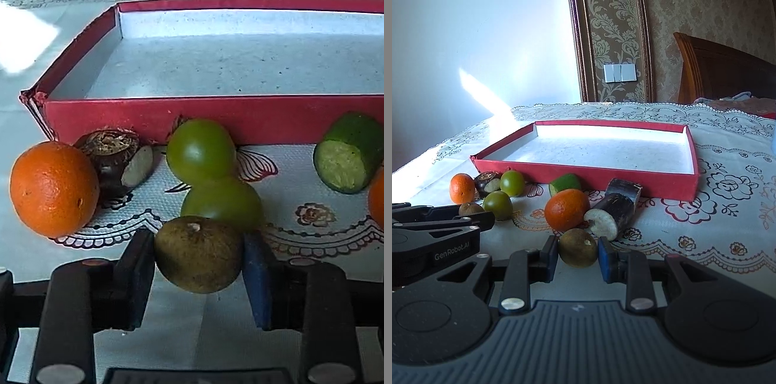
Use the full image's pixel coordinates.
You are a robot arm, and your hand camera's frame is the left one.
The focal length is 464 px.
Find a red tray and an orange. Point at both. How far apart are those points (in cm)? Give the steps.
Red tray: pixel (289, 117), depth ≈ 23.9 cm
Orange: pixel (55, 189), depth ≈ 18.7 cm
Difference across the image ≈ 11.3 cm
Depth difference = 23.9 − 18.7 = 5.2 cm
Total distance = √(difference across the image² + depth difference²) = √(11.3² + 5.2²) = 12.4 cm
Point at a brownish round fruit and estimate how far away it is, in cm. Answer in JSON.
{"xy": [198, 254], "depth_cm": 13.9}
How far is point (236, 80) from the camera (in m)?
0.327
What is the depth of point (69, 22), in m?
0.482
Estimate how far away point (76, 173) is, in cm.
19.3
